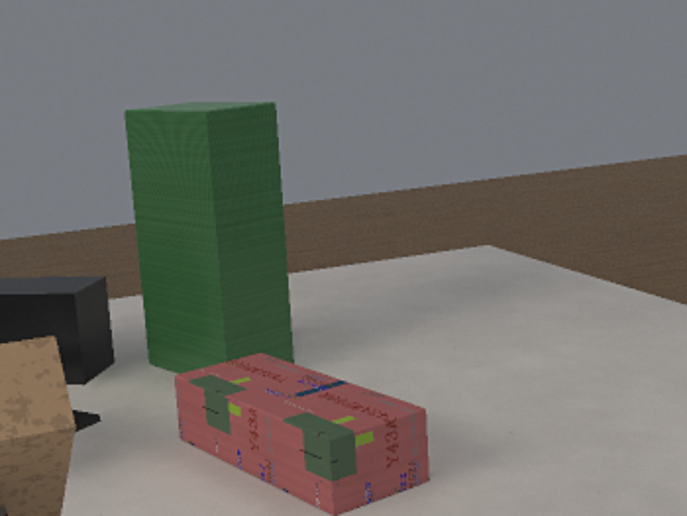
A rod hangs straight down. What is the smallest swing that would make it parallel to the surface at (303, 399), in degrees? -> 90 deg
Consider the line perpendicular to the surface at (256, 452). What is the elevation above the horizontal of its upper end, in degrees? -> 0 deg
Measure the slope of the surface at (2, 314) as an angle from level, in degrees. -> 90 deg
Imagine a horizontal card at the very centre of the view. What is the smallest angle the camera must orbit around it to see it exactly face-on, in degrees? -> 78 deg
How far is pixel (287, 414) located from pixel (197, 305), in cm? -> 15 cm
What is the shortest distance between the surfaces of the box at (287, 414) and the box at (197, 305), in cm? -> 4 cm
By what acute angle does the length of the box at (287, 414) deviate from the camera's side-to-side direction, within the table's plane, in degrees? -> 52 deg
